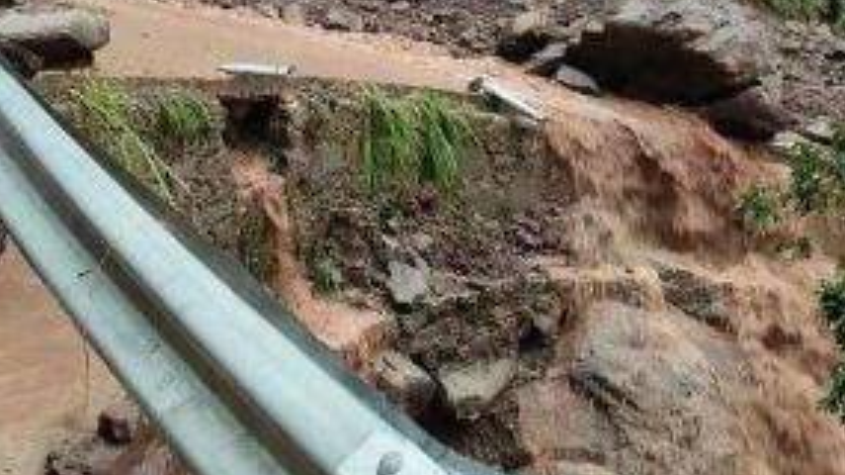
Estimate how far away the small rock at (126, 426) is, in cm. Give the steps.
Edge pixels: (97, 434), (143, 413)
True size ~ 12.5 cm
Apparent size = sqrt((143 - 97)**2 + (434 - 413)**2) = 51 px
Focal length ~ 1380 px
Distance = focal length * true size / apparent size = 1380 * 12.5 / 51 = 338.2 cm
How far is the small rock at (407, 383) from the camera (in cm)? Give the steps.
Edge pixels: (374, 360), (432, 404)
True size ~ 32.6 cm
Apparent size = sqrt((432 - 374)**2 + (404 - 360)**2) = 73 px
Distance = focal length * true size / apparent size = 1380 * 32.6 / 73 = 616.3 cm
